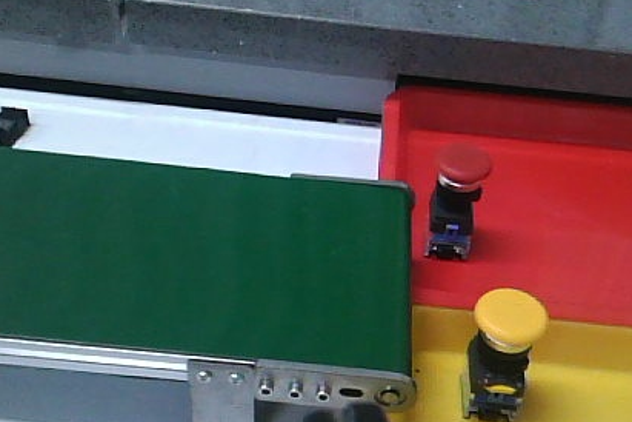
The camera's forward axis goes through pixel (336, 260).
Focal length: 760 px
**Using the camera axes x right, y down, z forward, what are the x, y, z coordinates of the yellow button in centimetres?**
(9.0, 2.9, 39.2)

